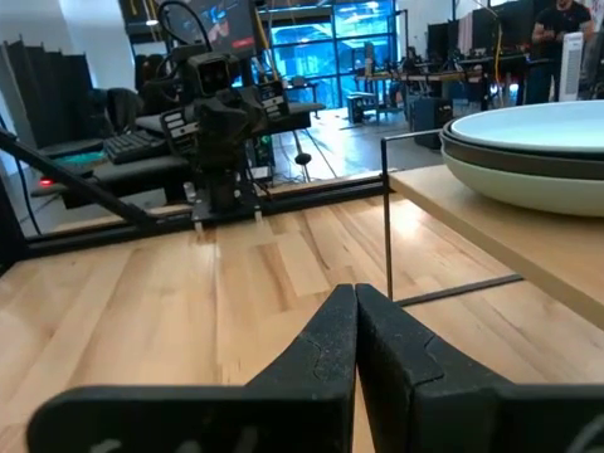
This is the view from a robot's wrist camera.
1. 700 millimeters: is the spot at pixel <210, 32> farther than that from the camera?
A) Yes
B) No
A) Yes
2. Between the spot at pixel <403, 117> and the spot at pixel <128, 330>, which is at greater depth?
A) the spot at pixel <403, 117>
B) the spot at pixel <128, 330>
A) the spot at pixel <403, 117>
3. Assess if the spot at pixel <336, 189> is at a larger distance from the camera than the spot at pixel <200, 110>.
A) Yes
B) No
A) Yes
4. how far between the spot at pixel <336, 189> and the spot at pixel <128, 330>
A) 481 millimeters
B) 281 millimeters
A) 481 millimeters
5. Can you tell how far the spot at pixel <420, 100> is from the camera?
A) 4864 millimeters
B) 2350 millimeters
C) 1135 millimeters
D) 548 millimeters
A) 4864 millimeters
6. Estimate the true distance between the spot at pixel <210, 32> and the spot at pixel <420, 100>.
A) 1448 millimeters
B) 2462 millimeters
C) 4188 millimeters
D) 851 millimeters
C) 4188 millimeters
